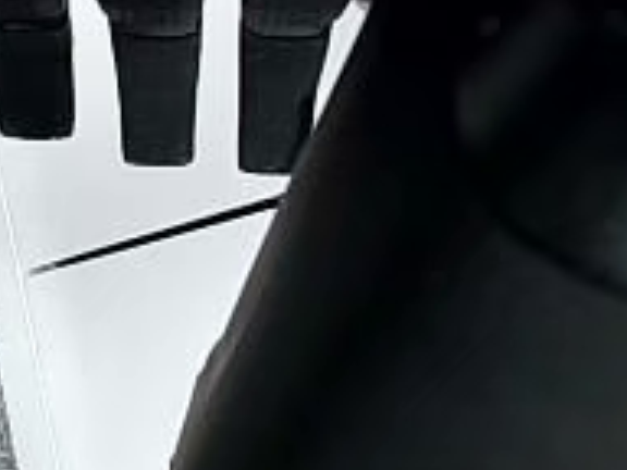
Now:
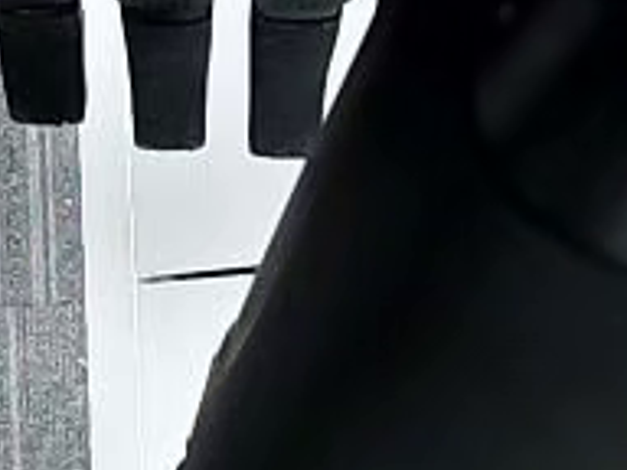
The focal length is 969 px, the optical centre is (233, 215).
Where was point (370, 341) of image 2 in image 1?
on the gripper
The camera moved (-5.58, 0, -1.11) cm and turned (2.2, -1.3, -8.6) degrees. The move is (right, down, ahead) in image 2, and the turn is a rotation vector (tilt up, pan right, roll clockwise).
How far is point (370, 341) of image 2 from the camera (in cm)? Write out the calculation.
Same point in image 1: it moves with the camera, so can't triangulate
Estimated depth ≈ 4.6 cm
